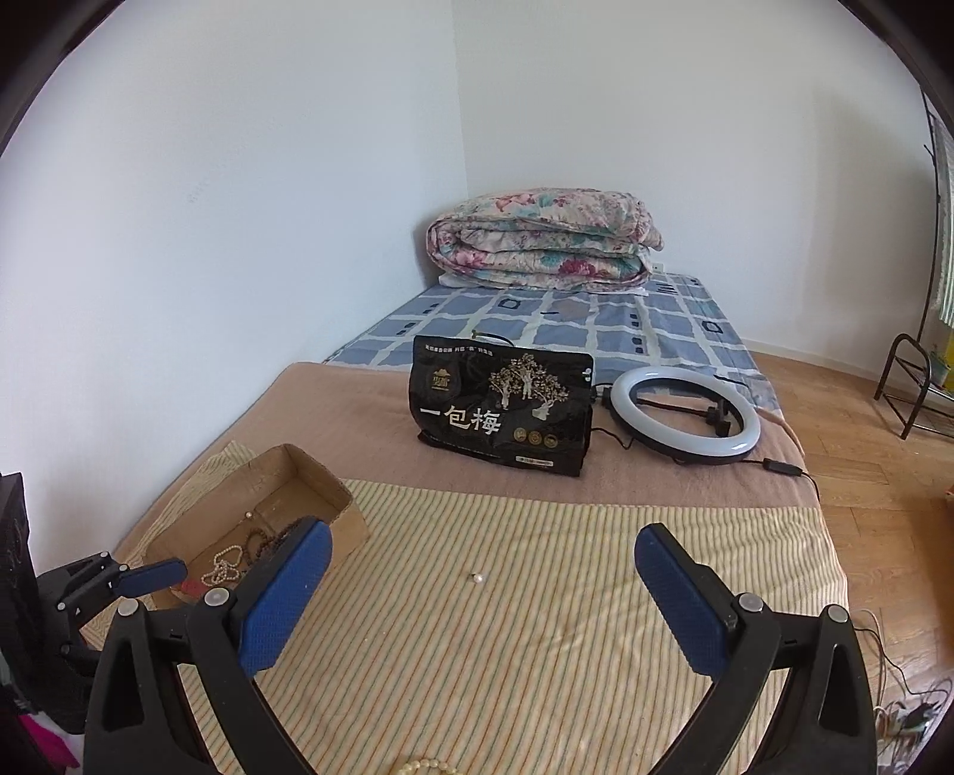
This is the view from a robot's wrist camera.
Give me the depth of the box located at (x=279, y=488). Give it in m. 0.437 m
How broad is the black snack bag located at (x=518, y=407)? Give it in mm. 147 mm
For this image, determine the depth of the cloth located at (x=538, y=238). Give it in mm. 1031 mm
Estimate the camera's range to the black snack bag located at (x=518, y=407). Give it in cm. 43.7 cm
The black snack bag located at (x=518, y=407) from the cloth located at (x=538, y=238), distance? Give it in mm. 810 mm
